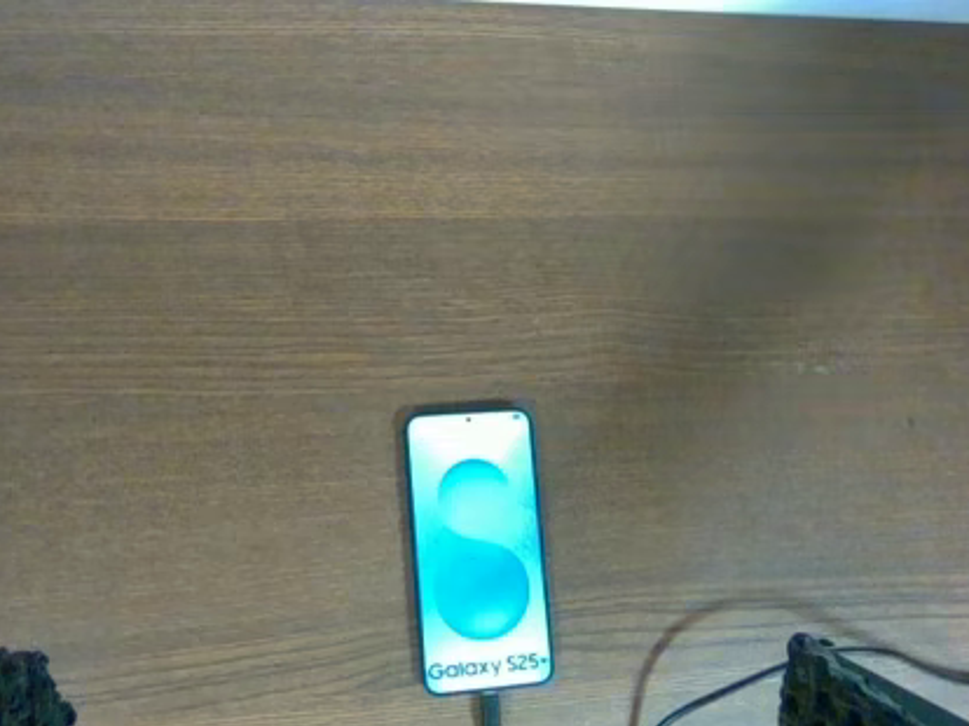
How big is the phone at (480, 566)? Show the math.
True size ≈ 15.9 cm
Edge pixels: (466, 409), (491, 689)
Size in pixels = √((491 − 466)² + (689 − 409)²) = 281 px
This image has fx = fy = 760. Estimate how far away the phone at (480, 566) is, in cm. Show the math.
Depth = focal length × true size ÷ size in pixels = 760 × 15.9 ÷ 281 = 43.0 cm
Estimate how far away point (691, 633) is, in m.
0.459
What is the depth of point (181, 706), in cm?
40.7
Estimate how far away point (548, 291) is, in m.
0.474
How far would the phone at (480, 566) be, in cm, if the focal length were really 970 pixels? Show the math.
Depth = focal length × true size ÷ size in pixels = 970 × 15.9 ÷ 281 = 54.9 cm
